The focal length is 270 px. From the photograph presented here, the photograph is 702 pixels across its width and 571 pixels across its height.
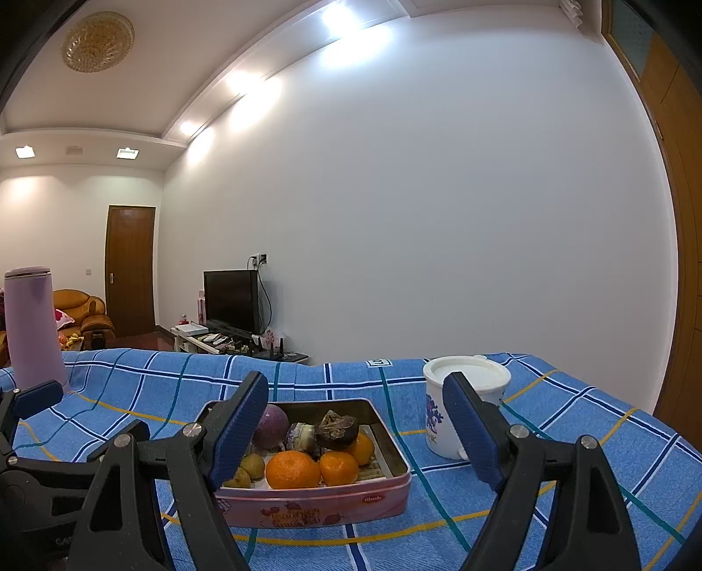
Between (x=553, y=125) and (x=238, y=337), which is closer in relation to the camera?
(x=553, y=125)

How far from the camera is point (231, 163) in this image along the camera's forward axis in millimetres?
2082

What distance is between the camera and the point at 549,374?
0.32 metres

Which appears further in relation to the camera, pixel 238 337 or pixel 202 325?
pixel 202 325

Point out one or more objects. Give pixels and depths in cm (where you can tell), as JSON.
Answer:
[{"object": "purple round fruit", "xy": [270, 425], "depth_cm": 25.2}, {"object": "blue plaid cloth", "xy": [570, 435]}, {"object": "glossy metal tin", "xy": [315, 505], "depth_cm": 15.8}, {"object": "white mug", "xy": [437, 428], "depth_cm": 25.6}, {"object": "lilac flask", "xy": [31, 325]}]

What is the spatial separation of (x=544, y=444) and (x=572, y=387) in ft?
1.05

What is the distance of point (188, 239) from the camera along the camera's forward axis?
2653mm

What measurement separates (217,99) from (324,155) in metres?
1.91

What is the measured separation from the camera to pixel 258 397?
10.2 cm

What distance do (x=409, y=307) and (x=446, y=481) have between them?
1.08 metres

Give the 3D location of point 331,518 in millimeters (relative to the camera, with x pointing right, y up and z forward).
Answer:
(-18, -169, 162)

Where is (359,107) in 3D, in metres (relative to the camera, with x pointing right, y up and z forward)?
(0.030, 1.173, 1.316)

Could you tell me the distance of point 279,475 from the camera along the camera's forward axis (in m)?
0.19

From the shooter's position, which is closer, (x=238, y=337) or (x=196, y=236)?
(x=238, y=337)

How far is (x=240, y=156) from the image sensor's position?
2.00 metres

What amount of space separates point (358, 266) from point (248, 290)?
0.83 metres

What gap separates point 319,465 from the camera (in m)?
0.21

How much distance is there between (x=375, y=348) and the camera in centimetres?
139.0
